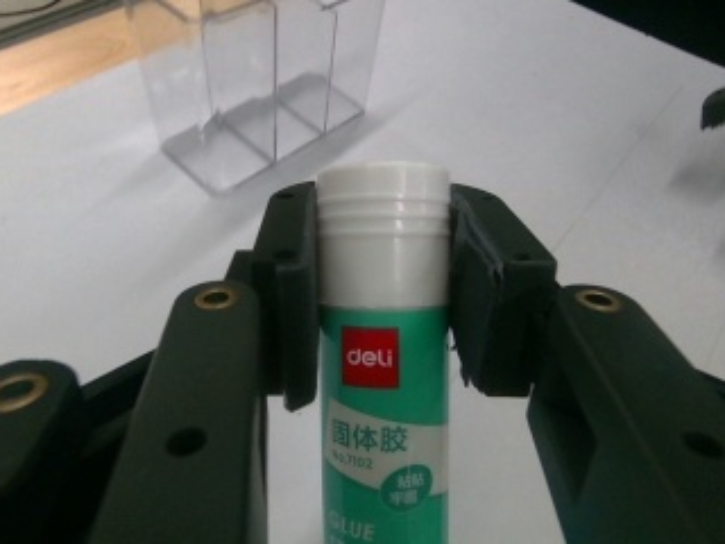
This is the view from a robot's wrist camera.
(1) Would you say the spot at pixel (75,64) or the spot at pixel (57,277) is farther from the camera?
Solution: the spot at pixel (75,64)
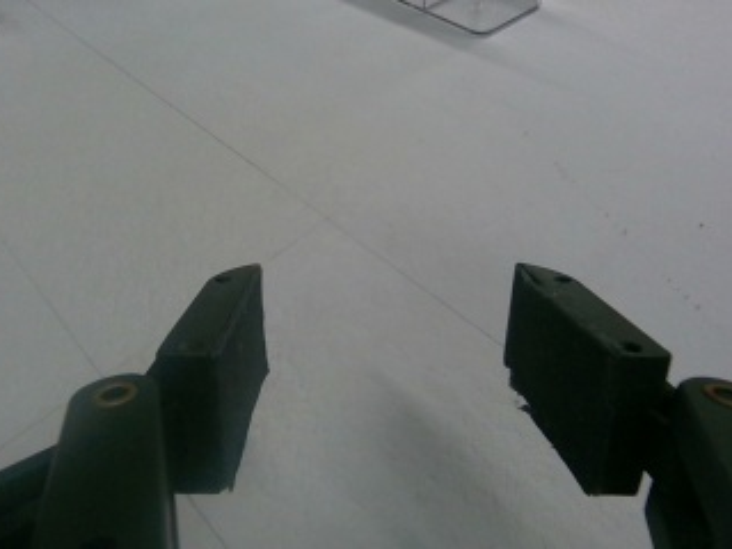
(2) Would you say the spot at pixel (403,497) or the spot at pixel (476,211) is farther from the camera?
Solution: the spot at pixel (476,211)
